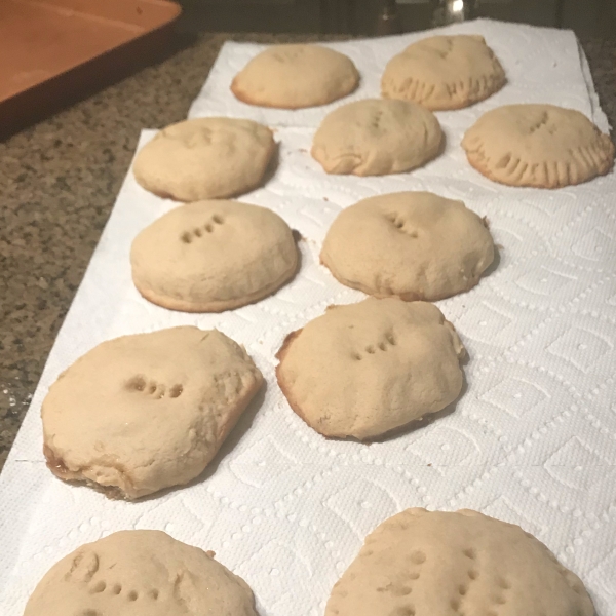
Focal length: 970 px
Along whichever side is longest, how long is the cookie @ (146, 411) in m? Answer: 0.076 m
How far is the cookie @ (146, 411) from me, looking through this camera in m? Answer: 0.322 m
